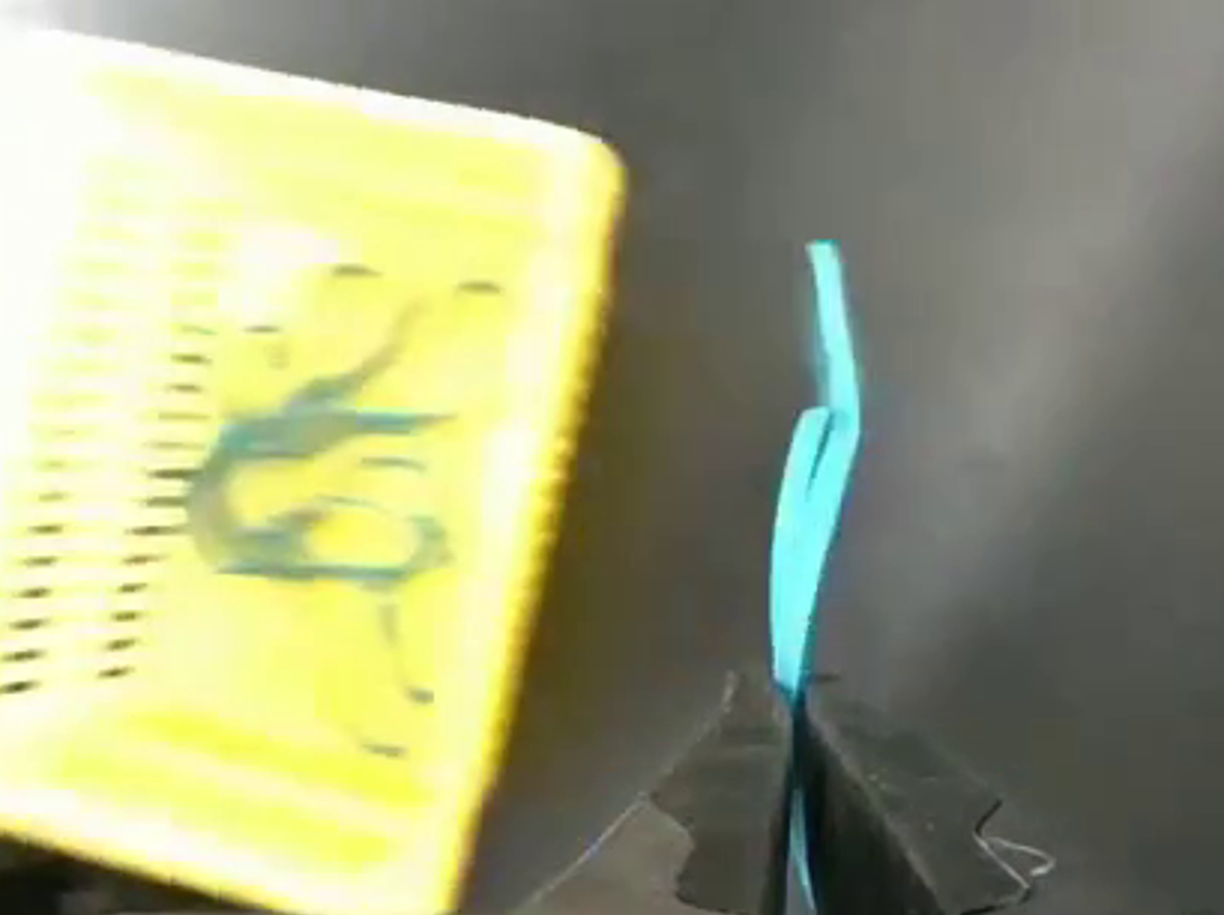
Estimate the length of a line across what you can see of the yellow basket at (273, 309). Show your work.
Real span: about 16.4 cm
Edge pixels: (167, 876), (315, 85)
Span in the image = sqrt((315 - 167)^2 + (876 - 85)^2) = 805 px
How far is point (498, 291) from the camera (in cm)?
23.2
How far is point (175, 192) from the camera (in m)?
0.22
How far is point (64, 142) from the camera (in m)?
0.19
